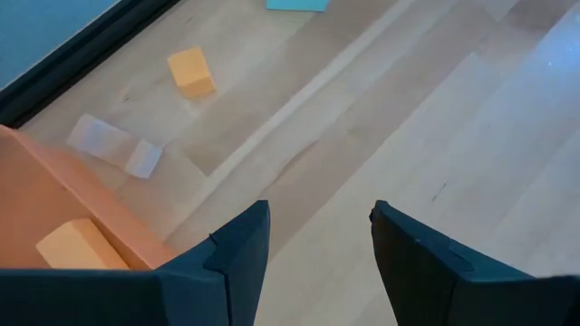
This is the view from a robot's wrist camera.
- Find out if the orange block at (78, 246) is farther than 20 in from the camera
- no
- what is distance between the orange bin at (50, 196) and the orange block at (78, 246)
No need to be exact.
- 3 in
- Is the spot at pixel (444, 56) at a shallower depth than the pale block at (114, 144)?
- no
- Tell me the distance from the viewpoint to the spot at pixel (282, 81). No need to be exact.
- 11 in
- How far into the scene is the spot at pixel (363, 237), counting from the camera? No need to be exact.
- 11 in
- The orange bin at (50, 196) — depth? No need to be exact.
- 10 in
